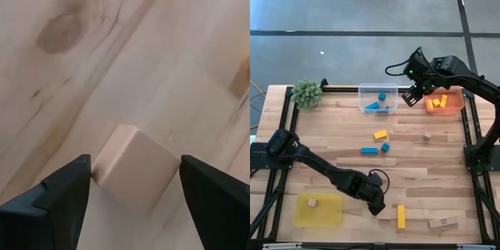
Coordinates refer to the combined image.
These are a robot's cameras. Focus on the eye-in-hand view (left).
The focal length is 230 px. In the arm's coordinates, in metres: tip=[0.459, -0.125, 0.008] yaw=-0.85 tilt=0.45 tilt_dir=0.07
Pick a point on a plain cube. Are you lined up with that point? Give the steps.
Plain cube: at (136, 167)
Spot straight below the gripper: (139, 166)
Error right in the image ≈ -0.004 m
Error up in the image ≈ 0.001 m
Image right, in the arm's axes = (cos(yaw), sin(yaw)) = (cos(-0.85), sin(-0.85)) = (0.660, -0.751)
Image up, in the arm's axes = (-sin(yaw), cos(yaw)) = (0.751, 0.660)
Move = error right × image right + error up × image up = -0.004 × (0.660, -0.751) + 0.001 × (0.751, 0.660) = (-0.002, 0.004) m
New position = tip + move = (0.459, -0.125) + (-0.002, 0.004) = (0.457, -0.121) m
Distance to move = √((-0.002)² + 0.004²) = 0.004 m
Lined up (within 0.02 m)? 0.004 < 0.02, so yes
